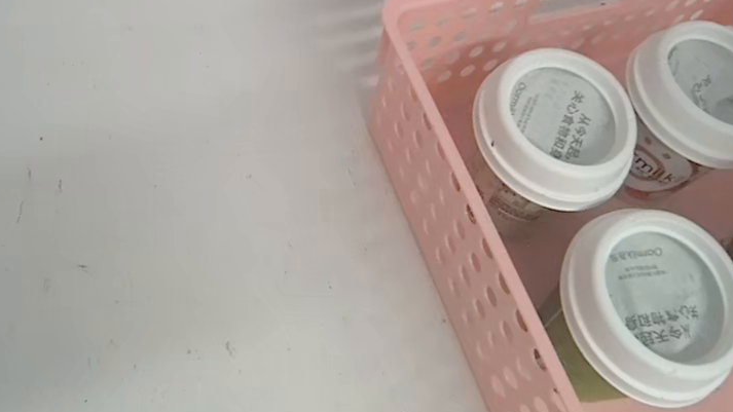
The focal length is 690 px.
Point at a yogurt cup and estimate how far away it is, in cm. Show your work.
Position in the image: (708, 97)
Edges: (706, 22), (706, 167)
Size in the image = 167 - 22 = 145 px
True size ≈ 7.5 cm
Distance = focal length * true size / size in the image = 690 * 7.5 / 145 = 35.7 cm
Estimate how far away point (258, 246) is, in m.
0.343
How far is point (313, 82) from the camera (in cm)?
40.0
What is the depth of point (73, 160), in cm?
35.5
